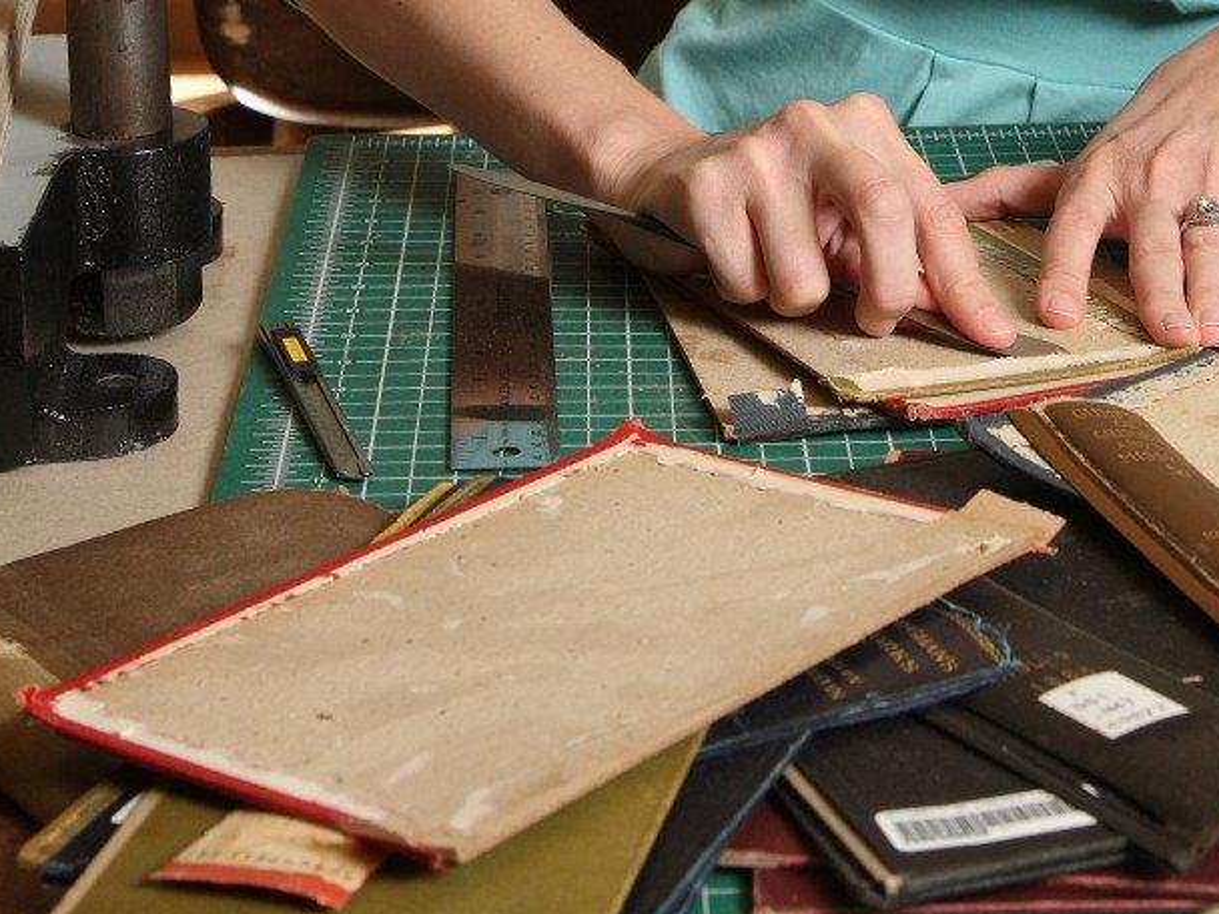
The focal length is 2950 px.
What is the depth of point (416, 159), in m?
1.181
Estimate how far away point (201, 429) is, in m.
0.949
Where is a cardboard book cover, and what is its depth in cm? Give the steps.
Pixel: (530, 640)
Edges: (37, 712), (1047, 516)
Apparent size = √((1047 − 37)² + (712 − 516)²) = 1029 px
Physical size ≈ 25.1 cm
Depth = focal length × physical size ÷ apparent size = 2950 × 25.1 ÷ 1029 = 72.0 cm
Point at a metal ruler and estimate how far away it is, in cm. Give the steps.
Pixel: (500, 331)
Edges: (496, 185), (506, 470)
Apparent size = √((506 − 496)² + (470 − 185)²) = 285 px
Physical size ≈ 9.6 cm
Depth = focal length × physical size ÷ apparent size = 2950 × 9.6 ÷ 285 = 99.4 cm
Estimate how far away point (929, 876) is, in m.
0.684
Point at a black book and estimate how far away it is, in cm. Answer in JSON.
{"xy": [1161, 692], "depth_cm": 73.6}
